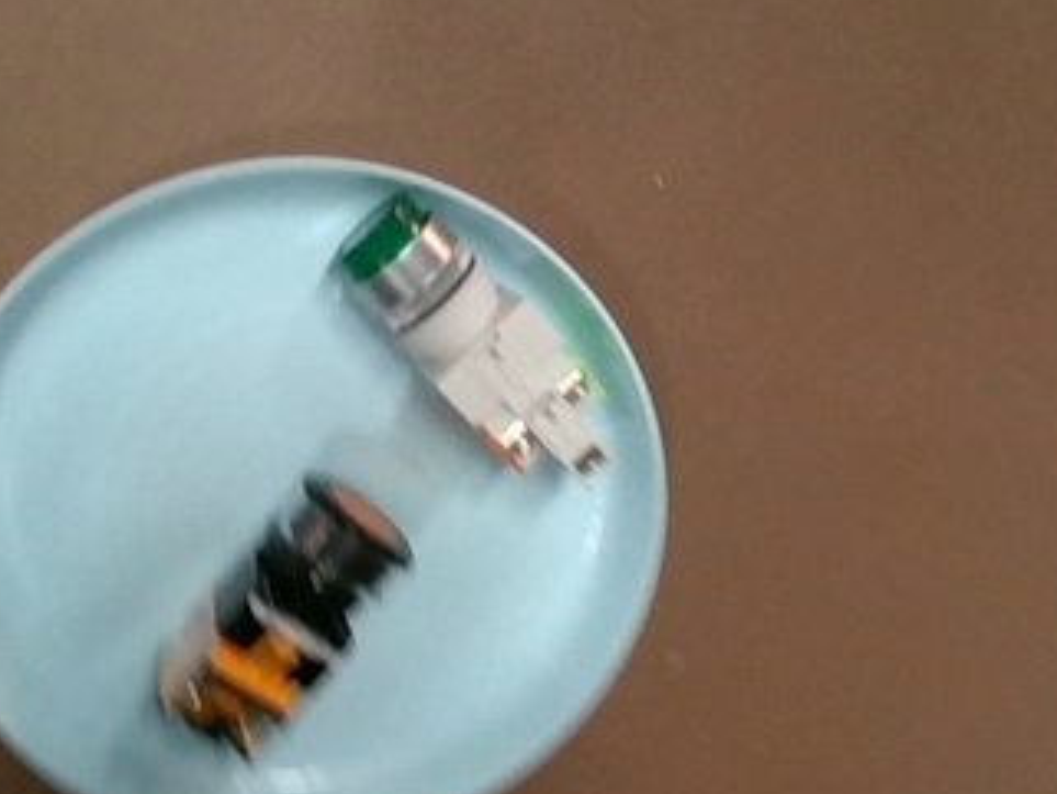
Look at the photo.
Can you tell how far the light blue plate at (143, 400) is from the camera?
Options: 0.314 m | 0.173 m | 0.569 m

0.314 m

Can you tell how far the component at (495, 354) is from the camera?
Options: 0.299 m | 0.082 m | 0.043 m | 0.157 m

0.299 m

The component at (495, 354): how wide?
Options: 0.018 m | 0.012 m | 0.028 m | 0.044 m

0.028 m

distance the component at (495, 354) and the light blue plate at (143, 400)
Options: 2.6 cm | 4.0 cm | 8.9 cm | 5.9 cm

8.9 cm

